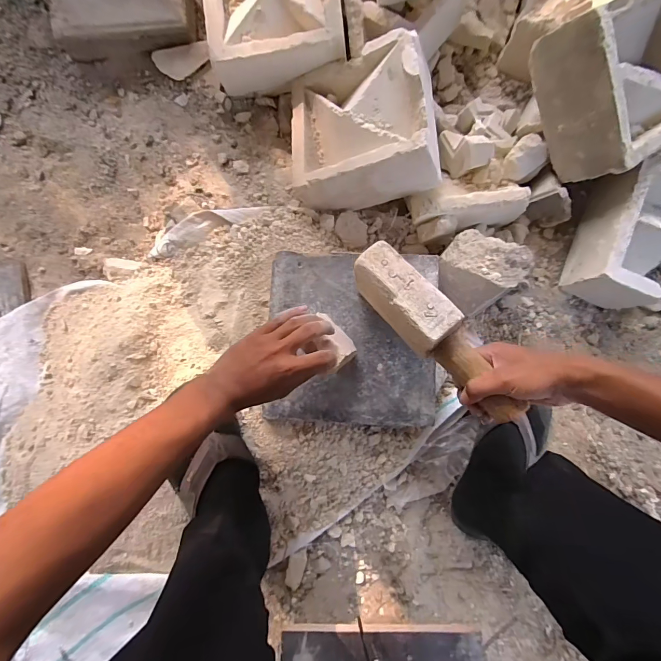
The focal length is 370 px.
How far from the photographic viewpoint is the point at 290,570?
22.22 inches

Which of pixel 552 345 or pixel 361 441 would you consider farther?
pixel 552 345

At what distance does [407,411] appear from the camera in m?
0.521

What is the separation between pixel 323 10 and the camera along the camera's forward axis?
20.96 inches

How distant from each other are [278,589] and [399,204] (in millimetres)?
639

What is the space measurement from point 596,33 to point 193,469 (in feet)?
2.383

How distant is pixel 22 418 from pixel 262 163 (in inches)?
21.35

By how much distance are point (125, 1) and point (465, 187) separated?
60.0cm

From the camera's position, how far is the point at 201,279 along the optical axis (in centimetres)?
56.1

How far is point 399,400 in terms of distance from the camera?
52.3cm

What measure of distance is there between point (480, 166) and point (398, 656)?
2.211 feet

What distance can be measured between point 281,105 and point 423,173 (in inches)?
11.48

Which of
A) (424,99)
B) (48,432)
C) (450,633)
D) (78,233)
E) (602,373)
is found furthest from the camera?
(78,233)

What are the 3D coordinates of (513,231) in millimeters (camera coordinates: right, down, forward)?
(304, -165, 619)

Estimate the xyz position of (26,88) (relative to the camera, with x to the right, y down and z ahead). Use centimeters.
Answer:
(-51.5, -41.0, 63.1)

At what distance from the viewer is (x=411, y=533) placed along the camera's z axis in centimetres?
58.4

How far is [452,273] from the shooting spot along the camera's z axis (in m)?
0.558

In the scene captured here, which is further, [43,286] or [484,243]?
[43,286]

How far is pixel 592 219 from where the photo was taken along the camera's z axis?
0.603m

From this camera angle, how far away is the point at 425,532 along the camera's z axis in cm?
59.0

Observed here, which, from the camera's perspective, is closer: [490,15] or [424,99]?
[424,99]

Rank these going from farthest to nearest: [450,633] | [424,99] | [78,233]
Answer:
1. [78,233]
2. [424,99]
3. [450,633]

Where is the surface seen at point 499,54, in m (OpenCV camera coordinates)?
(0.298, -0.486, 0.656)
